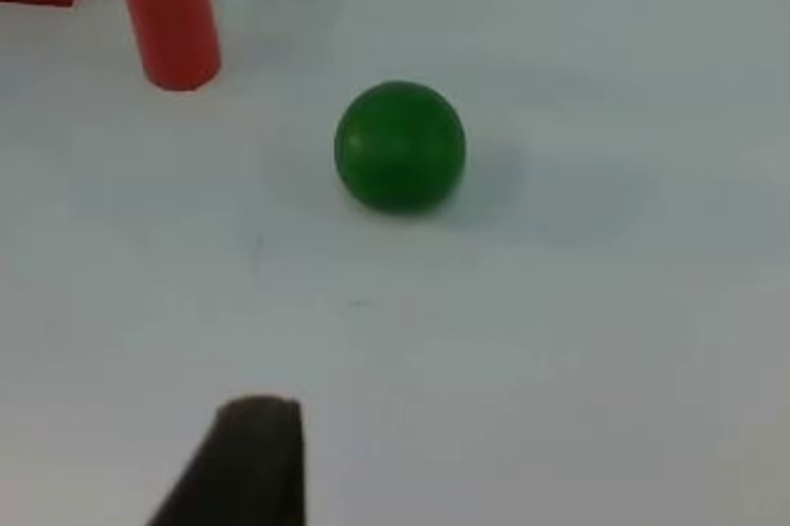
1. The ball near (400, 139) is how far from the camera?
44.4 cm
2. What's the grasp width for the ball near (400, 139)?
4.1 cm
